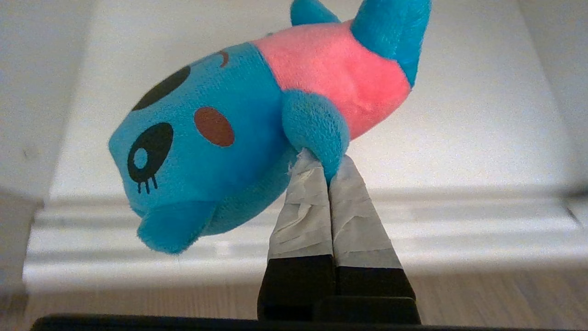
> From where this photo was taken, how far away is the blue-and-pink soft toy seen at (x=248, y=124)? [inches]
About 5.3 inches from the camera.
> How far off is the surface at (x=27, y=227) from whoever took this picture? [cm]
I'd estimate 34.2 centimetres.
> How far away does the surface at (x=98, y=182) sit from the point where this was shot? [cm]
Close to 37.7 centimetres.
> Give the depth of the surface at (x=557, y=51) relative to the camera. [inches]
Estimated at 19.5 inches.
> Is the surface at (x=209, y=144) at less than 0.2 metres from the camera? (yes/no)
Yes.
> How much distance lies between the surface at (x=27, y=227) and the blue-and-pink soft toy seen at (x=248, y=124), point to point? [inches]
roughly 14.3 inches
